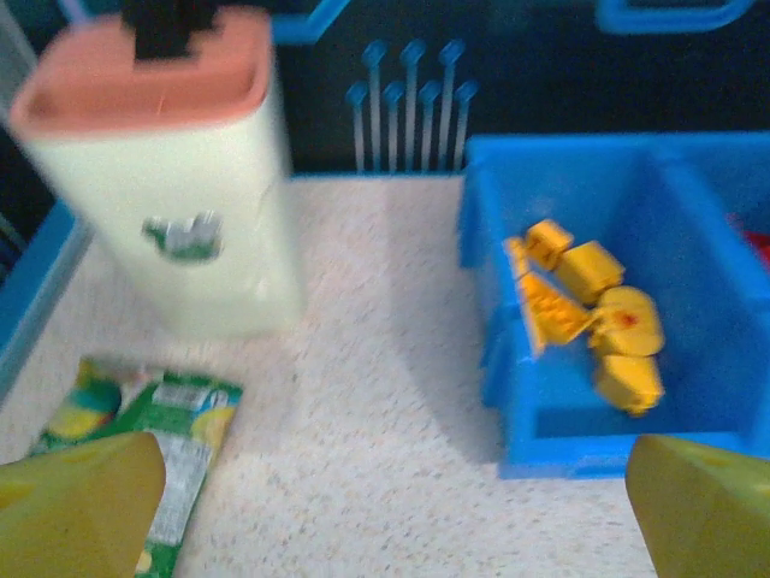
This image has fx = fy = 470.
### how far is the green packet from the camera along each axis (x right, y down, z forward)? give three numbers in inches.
(-7.5, 3.0, 13.0)

